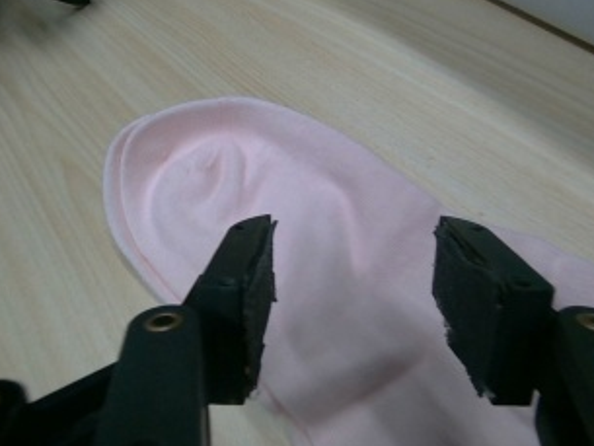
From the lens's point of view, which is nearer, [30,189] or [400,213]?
[400,213]

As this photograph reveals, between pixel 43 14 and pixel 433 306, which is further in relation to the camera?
pixel 43 14

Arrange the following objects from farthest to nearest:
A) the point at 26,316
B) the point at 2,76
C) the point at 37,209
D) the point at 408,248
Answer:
the point at 2,76 > the point at 37,209 > the point at 26,316 > the point at 408,248

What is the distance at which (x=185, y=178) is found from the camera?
174mm

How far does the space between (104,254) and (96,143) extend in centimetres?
5.8

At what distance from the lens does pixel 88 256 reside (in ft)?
0.547

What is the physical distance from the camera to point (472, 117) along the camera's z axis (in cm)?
15.6

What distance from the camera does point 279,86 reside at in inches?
7.30

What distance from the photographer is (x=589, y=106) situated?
14.7 centimetres

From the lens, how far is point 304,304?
0.455ft

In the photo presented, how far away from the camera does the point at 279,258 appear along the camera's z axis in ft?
0.486

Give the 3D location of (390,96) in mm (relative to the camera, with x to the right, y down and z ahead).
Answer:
(38, -51, 169)

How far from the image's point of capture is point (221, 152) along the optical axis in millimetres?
175

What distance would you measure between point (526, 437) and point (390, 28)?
0.165 metres

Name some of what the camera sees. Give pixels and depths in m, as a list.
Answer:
- pink sock (297, 244): 0.149 m

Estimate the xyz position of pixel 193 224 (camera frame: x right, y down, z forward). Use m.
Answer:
(-0.039, 0.001, 0.163)

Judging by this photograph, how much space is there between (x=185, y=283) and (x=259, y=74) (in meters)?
0.099
